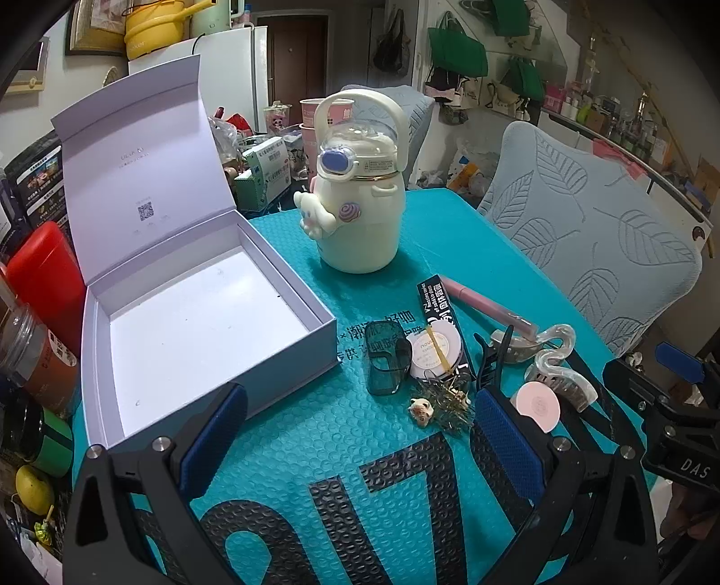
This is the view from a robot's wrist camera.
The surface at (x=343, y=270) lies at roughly 0.30m from the camera.
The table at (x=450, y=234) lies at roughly 0.38m from the camera.
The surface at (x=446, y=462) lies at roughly 0.18m from the camera.
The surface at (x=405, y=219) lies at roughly 0.40m from the camera.
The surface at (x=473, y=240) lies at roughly 0.37m from the camera.
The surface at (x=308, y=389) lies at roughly 0.22m from the camera.
